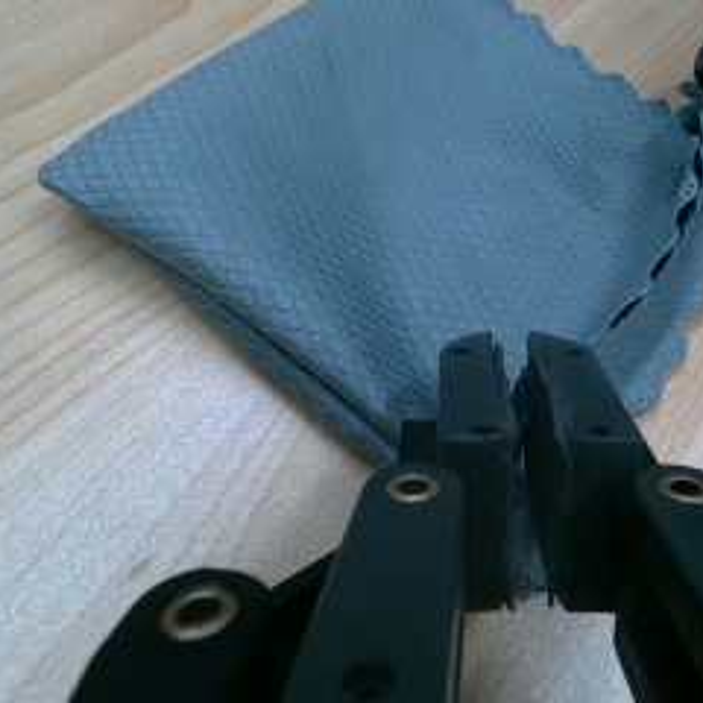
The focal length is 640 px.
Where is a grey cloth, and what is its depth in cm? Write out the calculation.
Position in the image: (393, 186)
Endpoints: (250, 39), (661, 384)
Size in pixels = √((661 − 250)² + (384 − 39)²) = 537 px
Physical size ≈ 11.2 cm
Depth = focal length × physical size / size in pixels = 640 × 11.2 / 537 = 13.3 cm
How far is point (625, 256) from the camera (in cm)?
13.7
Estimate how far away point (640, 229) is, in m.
0.143
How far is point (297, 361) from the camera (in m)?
0.105
